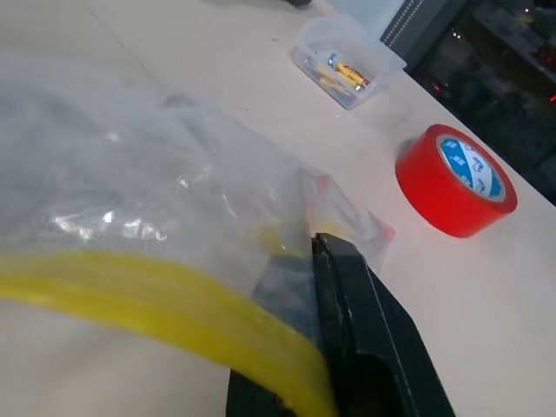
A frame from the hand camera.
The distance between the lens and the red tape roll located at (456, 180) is 29 cm.
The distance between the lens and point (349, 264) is 7 cm.
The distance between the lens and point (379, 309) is 7 cm.
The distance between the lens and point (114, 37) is 28 cm.
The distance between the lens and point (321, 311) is 7 cm.
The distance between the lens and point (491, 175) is 34 cm.
